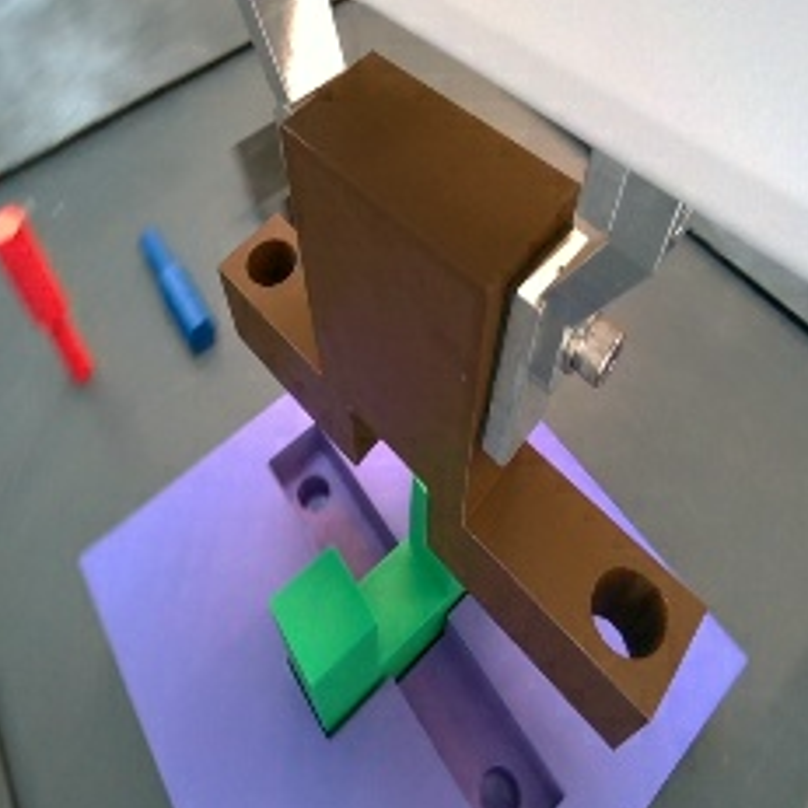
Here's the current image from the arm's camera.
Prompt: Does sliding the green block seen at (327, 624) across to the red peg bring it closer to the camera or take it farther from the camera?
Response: farther

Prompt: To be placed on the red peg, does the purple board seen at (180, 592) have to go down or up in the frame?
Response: up

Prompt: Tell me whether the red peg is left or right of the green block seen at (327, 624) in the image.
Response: left

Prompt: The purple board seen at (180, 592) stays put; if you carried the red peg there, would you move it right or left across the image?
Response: right

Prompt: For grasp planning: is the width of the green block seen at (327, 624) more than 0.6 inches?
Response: yes

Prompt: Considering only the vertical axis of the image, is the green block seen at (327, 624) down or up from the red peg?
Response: down

